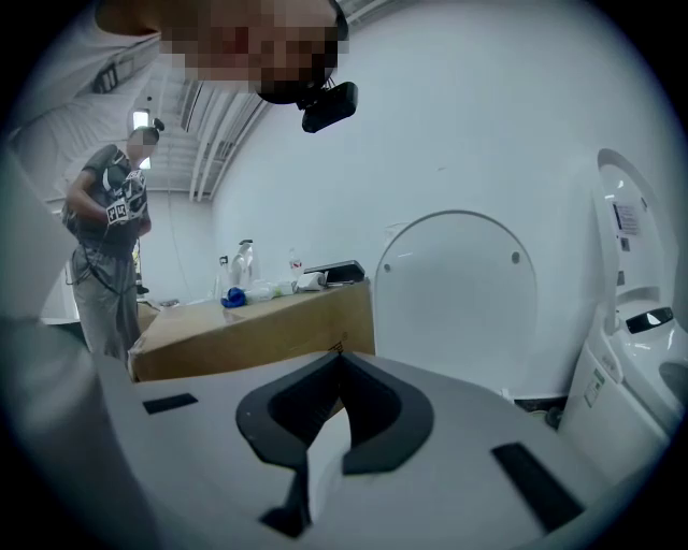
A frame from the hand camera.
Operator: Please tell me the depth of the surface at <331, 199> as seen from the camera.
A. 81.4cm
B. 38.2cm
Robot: A
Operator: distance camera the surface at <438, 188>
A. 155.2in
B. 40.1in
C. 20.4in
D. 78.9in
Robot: C
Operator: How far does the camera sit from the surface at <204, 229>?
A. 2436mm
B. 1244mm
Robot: A
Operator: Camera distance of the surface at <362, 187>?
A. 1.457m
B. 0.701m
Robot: B
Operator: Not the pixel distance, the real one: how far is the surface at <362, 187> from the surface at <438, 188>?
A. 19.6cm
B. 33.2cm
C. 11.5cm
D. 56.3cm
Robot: B
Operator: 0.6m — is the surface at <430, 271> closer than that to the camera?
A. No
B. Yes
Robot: B
